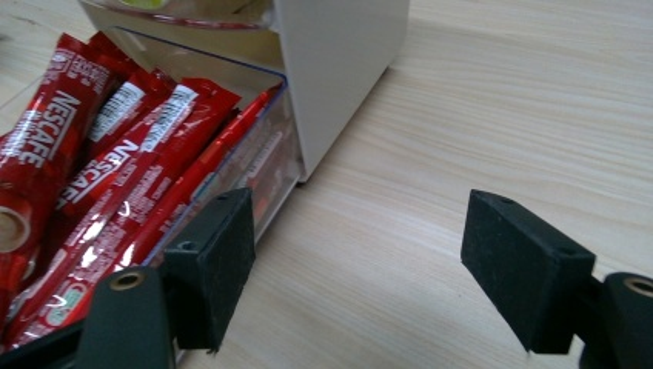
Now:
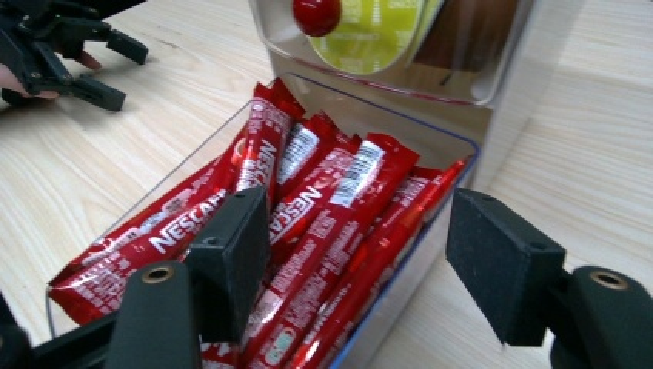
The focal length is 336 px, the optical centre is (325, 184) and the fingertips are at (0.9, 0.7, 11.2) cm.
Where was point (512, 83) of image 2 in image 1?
[294, 6]
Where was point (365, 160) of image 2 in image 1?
[175, 104]
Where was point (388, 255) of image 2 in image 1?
[182, 192]
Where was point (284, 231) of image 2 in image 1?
[90, 187]
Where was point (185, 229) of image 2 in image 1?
out of view
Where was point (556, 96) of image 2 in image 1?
[420, 48]
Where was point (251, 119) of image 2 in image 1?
[48, 70]
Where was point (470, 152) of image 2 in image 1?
[275, 84]
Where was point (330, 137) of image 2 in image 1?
[161, 91]
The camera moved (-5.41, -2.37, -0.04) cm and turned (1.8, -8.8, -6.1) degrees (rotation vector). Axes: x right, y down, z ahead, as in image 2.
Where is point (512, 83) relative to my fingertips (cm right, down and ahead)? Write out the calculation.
Same point in image 1: (294, 6)
Lens distortion: small
Corrected for the turn = (294, 6) rotated by (-1.8, 8.8, 6.1) degrees = (364, 19)
Disparity in x = 364 - 512 = -148 px
Pixels from centre = 364 - 325 = 39 px
Depth = (focal length × move right - pixels from centre × move ahead) / disparity = (336 × (-5.41) - 39 × (-0.04)) / (-148) = (-1817.76 - (-1.56)) / (-148) = -1816.2 / (-148) = 12.3 cm
Right of the camera = (x - centre x) × depth / focal length = (512 - 325) × 12.3 / 336 = 6.8 cm
Down from the camera = (y - centre y) × depth / focal length = (83 - 184) × 12.3 / 336 = -3.7 cm
From the fingertips = (right, down, depth) - fingertips = (6.8, -3.7, 12.3) - (0.9, 0.7, 11.2) = (5.9, -4.4, 1.1) cm
Between the fingers? no
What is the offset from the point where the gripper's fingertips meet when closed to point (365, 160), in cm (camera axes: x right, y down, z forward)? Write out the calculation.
Same point in image 1: (175, 104)
Lens distortion: small
Corrected for the turn = (175, 104) rotated by (-1.8, 8.8, 6.1) degrees = (242, 107)
Disparity in x = 242 - 365 = -123 px
Pixels from centre = 242 - 325 = -83 px
Depth = (focal length × move right - pixels from centre × move ahead) / disparity = (336 × (-5.41) - (-83) × (-0.04)) / (-123) = (-1817.76 - 3.32) / (-123) = -1821.08 / (-123) = 14.8 cm
Right of the camera = (x - centre x) × depth / focal length = (365 - 325) × 14.8 / 336 = 1.8 cm
Down from the camera = (y - centre y) × depth / focal length = (160 - 184) × 14.8 / 336 = -1.1 cm
From the fingertips = (right, down, depth) - fingertips = (1.8, -1.1, 14.8) - (0.9, 0.7, 11.2) = (0.9, -1.8, 3.6) cm
Between the fingers? no
